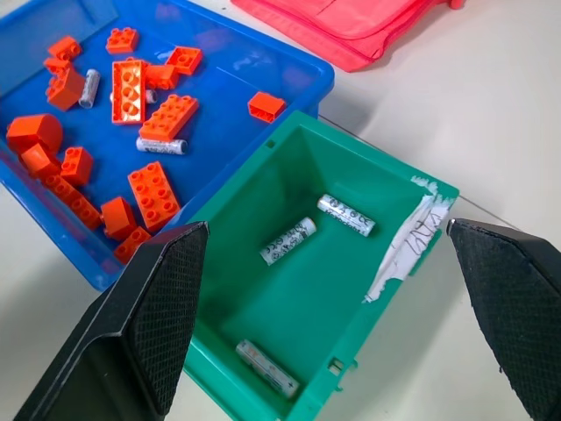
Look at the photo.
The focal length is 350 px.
**distance from camera to pixel (177, 142)? Report lengths in cm. Number only.**
31.3

**distance from camera to pixel (302, 222)? Report lengths in cm. Number only.**
26.3

**distance from camera to pixel (300, 231)? Report lengths in cm. Number only.**
26.1

**distance from camera to pixel (487, 288)? Report lengths in cm. Number only.**
8.3

**distance from camera to pixel (498, 291)? Report lengths in cm. Number only.**
7.9

**distance from camera to pixel (223, 297)? Report lengths in cm. Number only.**
24.9

